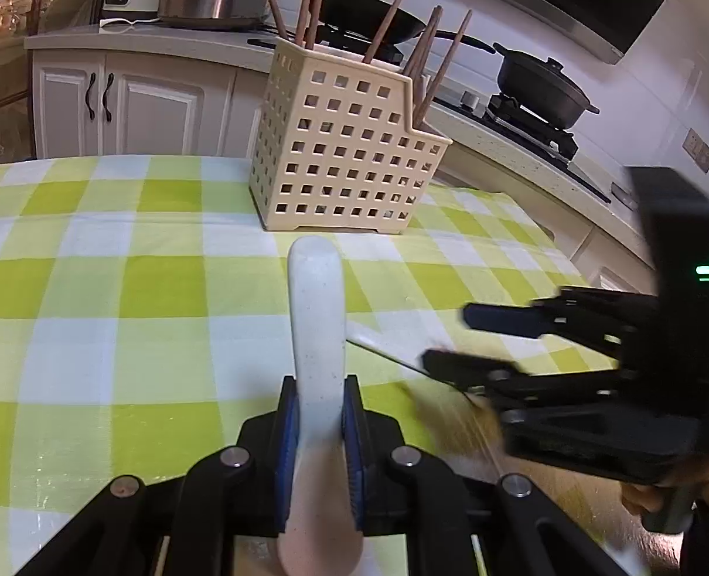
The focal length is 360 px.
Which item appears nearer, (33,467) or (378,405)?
(33,467)

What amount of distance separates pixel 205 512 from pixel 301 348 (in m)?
0.059

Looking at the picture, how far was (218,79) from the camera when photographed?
1.937 ft

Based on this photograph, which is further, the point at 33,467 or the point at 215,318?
the point at 215,318

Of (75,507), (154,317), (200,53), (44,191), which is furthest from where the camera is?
(200,53)

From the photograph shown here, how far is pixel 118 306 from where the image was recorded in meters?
0.188

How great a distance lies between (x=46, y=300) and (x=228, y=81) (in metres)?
0.592

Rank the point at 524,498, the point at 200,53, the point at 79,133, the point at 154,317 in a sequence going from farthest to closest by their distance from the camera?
1. the point at 79,133
2. the point at 200,53
3. the point at 154,317
4. the point at 524,498

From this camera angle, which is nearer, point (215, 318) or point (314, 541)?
point (314, 541)

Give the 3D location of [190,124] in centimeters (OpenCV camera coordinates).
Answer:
(-34.4, -35.7, 66.4)

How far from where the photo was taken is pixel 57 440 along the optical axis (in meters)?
0.117

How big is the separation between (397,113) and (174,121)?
2.098 feet

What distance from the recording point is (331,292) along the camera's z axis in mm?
108

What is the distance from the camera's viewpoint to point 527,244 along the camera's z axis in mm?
480

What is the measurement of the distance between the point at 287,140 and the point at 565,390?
0.226 m

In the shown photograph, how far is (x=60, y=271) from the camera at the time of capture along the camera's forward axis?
0.185m

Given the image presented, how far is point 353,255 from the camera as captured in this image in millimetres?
306

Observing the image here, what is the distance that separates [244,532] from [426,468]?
0.044 m

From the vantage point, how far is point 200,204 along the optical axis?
0.946 feet

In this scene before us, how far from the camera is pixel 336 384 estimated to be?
0.110 m

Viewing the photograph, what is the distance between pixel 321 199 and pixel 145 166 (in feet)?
0.630

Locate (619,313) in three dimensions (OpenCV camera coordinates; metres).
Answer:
(0.147, 0.012, 0.160)

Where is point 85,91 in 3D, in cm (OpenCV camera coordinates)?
(-67.7, -52.4, 63.5)
